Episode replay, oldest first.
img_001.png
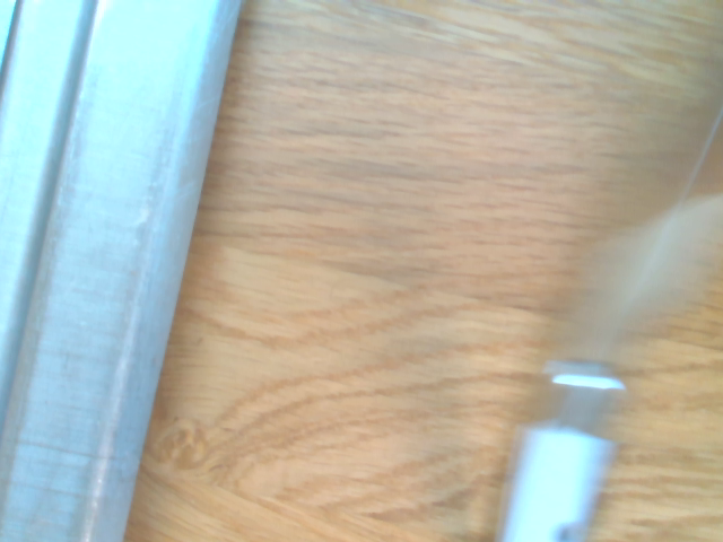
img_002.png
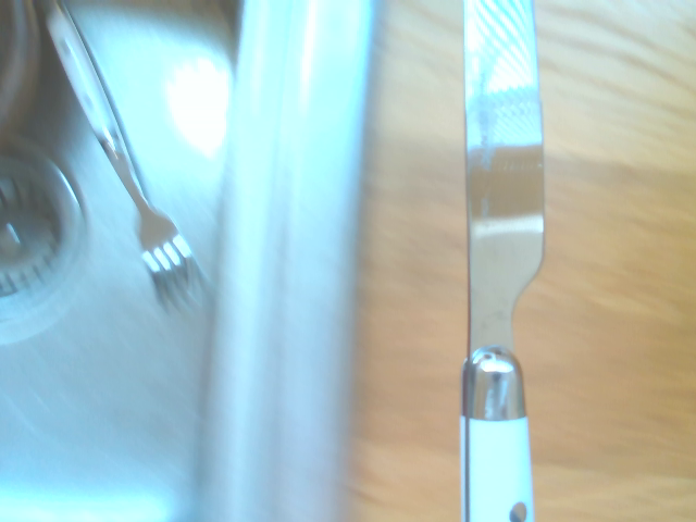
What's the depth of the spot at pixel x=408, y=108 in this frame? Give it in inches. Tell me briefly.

Looks like 8.4in.

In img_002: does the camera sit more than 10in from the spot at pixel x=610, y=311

no

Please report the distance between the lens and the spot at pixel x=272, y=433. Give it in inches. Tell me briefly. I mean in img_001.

About 5.5in.

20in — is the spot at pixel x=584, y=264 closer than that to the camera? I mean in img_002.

yes

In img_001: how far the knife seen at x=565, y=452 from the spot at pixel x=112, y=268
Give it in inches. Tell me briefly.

Roughly 3.7in.

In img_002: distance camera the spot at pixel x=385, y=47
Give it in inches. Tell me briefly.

About 8.4in.

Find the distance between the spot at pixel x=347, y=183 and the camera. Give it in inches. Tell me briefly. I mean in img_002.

8.4in.

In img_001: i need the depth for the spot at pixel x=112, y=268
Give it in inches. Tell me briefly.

Somewhere near 4.9in.

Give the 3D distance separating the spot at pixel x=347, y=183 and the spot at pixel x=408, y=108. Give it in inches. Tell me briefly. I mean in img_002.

Around 1.2in, point to point.

